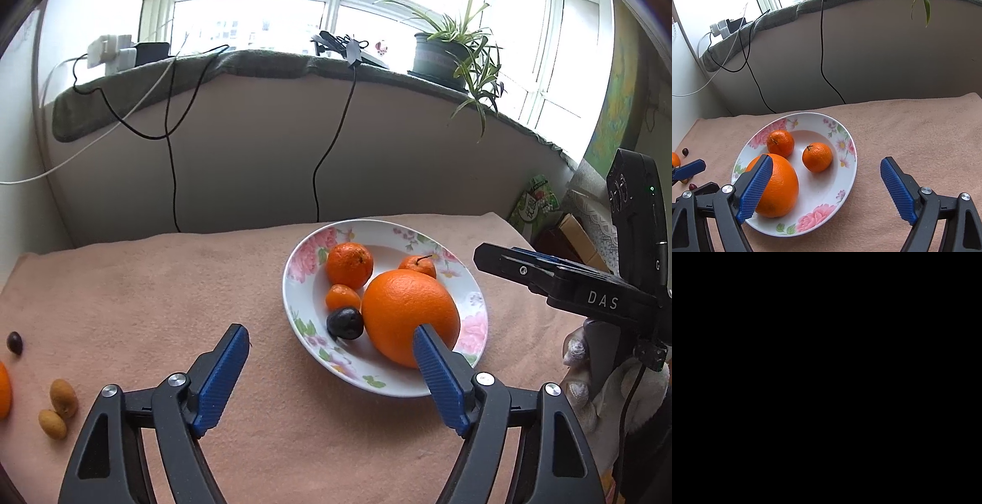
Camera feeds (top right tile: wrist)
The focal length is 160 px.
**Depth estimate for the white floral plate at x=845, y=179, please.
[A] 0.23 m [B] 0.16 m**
[B]

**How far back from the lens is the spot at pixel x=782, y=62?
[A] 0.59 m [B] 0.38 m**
[B]

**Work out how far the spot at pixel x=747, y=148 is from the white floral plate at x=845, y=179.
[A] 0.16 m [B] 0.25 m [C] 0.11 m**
[A]

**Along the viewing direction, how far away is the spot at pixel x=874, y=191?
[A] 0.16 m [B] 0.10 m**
[A]

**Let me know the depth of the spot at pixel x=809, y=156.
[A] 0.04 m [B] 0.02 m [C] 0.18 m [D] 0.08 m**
[C]

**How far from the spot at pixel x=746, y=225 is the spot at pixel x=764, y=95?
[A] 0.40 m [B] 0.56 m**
[A]

